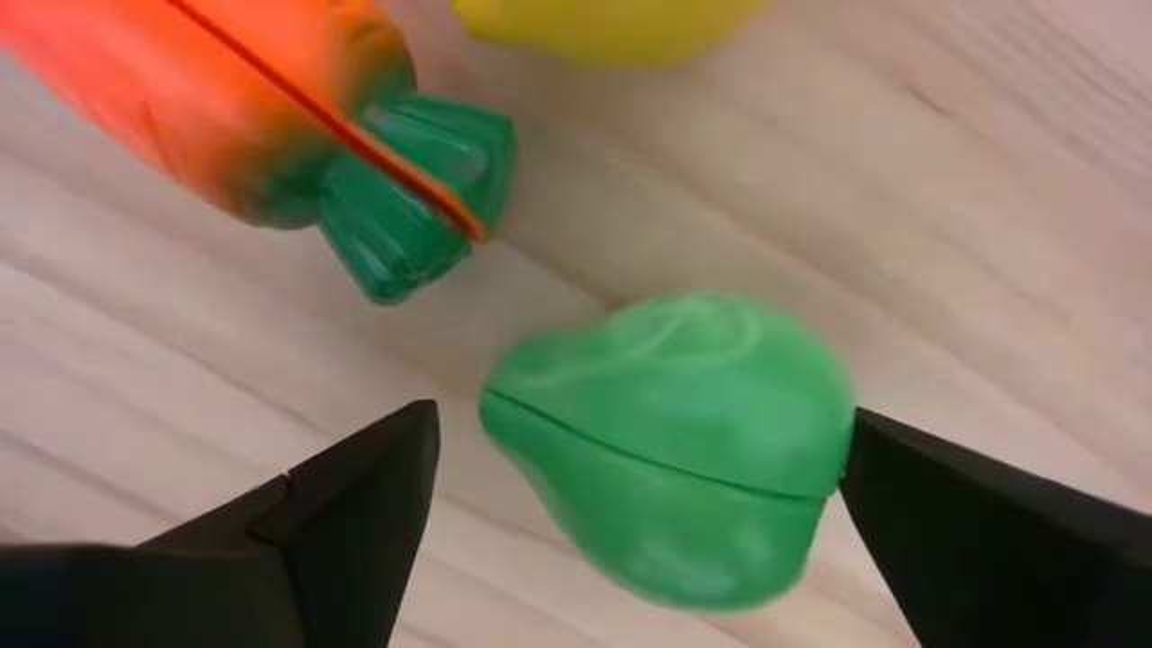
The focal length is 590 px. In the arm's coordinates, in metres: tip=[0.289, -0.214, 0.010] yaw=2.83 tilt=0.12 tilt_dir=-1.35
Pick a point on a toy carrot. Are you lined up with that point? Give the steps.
Toy carrot: pixel (254, 92)
Where the gripper would land: (628, 429)
Offset right in the picture ≈ -0.048 m
Offset up in the picture ≈ 0.055 m
Picture right, in the arm's axes = (cos(yaw), sin(yaw)) = (cos(2.83), sin(2.83)) = (-0.952, 0.307)
Picture up, in the arm's axes = (-sin(yaw), cos(yaw)) = (-0.307, -0.952)
Move = offset right × picture right + offset up × picture up = -0.048 × (-0.952, 0.307) + 0.055 × (-0.307, -0.952) = (0.029, -0.067) m
New position = tip + move = (0.289, -0.214) + (0.029, -0.067) = (0.318, -0.281) m
Length of the move = √(0.029² + (-0.067)²) = 0.073 m
Lined up (within 0.02 m)? 0.073 ≥ 0.02, so no
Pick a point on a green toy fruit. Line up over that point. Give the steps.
Green toy fruit: pixel (666, 414)
Where the gripper would land: (628, 429)
Offset right in the picture ≈ 0.005 m
Offset up in the picture ≈ 0.015 m
Picture right, in the arm's axes = (cos(yaw), sin(yaw)) = (cos(2.83), sin(2.83)) = (-0.952, 0.307)
Picture up, in the arm's axes = (-sin(yaw), cos(yaw)) = (-0.307, -0.952)
Move = offset right × picture right + offset up × picture up = 0.005 × (-0.952, 0.307) + 0.015 × (-0.307, -0.952) = (-0.009, -0.013) m
New position = tip + move = (0.289, -0.214) + (-0.009, -0.013) = (0.280, -0.227) m
Length of the move = √((-0.009)² + (-0.013)²) = 0.016 m
Lined up before moving (within 0.02 m)? 0.016 < 0.02, so yes
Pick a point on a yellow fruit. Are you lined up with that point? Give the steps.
Yellow fruit: pixel (594, 29)
Where the gripper would land: (628, 429)
Offset right in the picture ≈ -0.007 m
Offset up in the picture ≈ 0.063 m
Picture right, in the arm's axes = (cos(yaw), sin(yaw)) = (cos(2.83), sin(2.83)) = (-0.952, 0.307)
Picture up, in the arm's axes = (-sin(yaw), cos(yaw)) = (-0.307, -0.952)
Move = offset right × picture right + offset up × picture up = -0.007 × (-0.952, 0.307) + 0.063 × (-0.307, -0.952) = (-0.013, -0.062) m
New position = tip + move = (0.289, -0.214) + (-0.013, -0.062) = (0.276, -0.276) m
Length of the move = √((-0.013)² + (-0.062)²) = 0.063 m
Lined up (within 0.02 m)? 0.063 ≥ 0.02, so no
